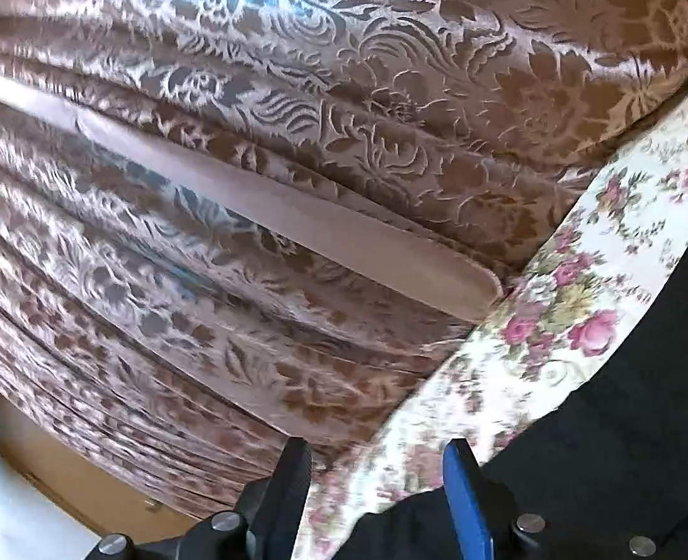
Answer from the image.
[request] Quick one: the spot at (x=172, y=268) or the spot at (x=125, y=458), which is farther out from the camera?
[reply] the spot at (x=125, y=458)
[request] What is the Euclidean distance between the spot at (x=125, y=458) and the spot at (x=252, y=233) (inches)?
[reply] approximately 29.4 inches
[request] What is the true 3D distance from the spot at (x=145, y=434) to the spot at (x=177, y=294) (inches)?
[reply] approximately 16.8 inches
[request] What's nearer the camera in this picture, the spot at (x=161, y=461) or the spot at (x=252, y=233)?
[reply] the spot at (x=252, y=233)
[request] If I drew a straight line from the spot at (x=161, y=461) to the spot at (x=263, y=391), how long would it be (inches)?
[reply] approximately 17.1 inches
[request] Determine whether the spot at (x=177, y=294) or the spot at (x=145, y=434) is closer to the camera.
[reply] the spot at (x=177, y=294)
